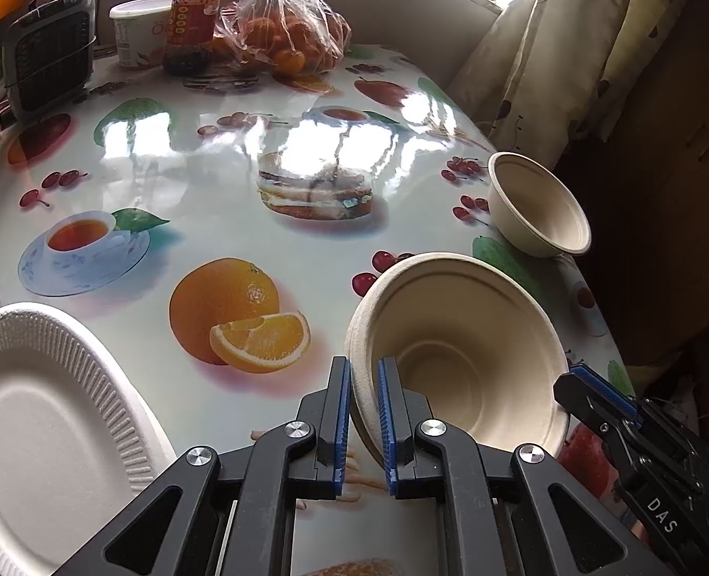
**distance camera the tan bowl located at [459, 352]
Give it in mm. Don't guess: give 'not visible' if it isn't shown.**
About 183 mm

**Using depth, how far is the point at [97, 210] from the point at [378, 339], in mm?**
About 210 mm

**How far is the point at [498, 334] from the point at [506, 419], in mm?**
About 51 mm

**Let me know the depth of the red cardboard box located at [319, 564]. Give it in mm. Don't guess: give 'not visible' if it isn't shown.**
not visible

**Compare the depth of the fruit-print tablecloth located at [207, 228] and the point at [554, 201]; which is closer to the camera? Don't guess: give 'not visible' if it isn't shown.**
The fruit-print tablecloth located at [207, 228]

